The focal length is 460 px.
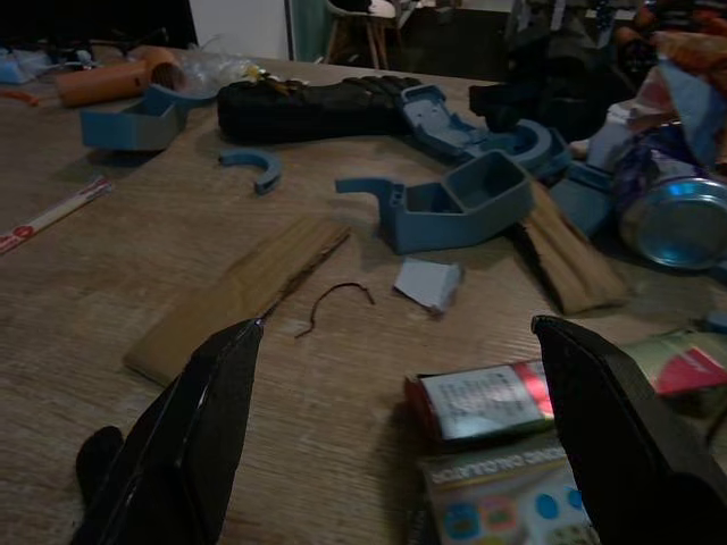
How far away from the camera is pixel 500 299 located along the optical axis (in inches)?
10.93

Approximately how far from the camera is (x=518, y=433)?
18.2cm

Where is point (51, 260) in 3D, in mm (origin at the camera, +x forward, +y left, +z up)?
(292, 196, 5)

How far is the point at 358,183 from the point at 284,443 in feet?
0.61

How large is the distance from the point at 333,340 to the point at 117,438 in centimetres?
10.7

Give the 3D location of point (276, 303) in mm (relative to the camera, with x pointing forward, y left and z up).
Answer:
(267, 50, -20)

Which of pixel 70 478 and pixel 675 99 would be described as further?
pixel 675 99

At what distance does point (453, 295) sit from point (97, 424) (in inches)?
7.62

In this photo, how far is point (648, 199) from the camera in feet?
0.91

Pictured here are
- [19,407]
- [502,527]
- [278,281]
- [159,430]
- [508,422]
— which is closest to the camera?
[159,430]

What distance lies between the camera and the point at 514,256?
31.1cm

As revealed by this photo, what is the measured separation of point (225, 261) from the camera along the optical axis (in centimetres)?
29.7

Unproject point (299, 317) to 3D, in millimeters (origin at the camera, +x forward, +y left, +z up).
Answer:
(261, 36, -28)

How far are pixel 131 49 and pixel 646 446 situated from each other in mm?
692

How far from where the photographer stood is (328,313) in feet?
0.87

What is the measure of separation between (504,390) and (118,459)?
15.6cm

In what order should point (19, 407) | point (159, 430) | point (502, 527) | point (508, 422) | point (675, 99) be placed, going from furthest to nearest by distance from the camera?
point (675, 99), point (19, 407), point (508, 422), point (502, 527), point (159, 430)

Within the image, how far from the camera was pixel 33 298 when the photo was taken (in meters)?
0.27

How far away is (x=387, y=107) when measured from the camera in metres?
0.44

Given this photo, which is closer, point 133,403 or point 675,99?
point 133,403

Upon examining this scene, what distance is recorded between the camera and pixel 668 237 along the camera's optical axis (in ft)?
0.93

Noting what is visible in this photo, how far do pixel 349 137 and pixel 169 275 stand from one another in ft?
0.77
